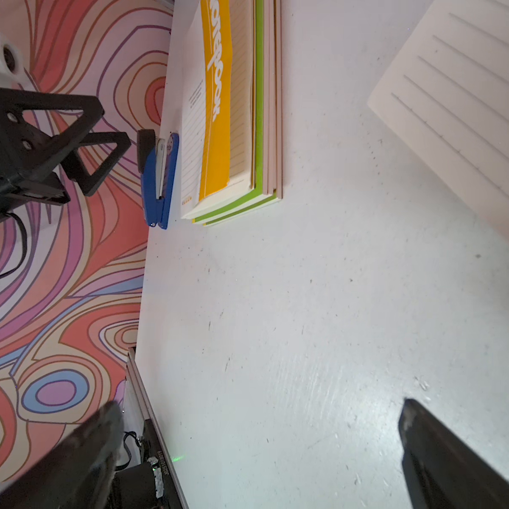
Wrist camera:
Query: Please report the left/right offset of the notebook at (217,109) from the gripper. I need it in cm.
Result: 4.8 centimetres left
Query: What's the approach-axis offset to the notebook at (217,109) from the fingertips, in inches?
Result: about 9.7 inches
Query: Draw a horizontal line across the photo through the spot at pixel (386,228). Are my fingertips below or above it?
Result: below
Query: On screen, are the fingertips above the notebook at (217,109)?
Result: no
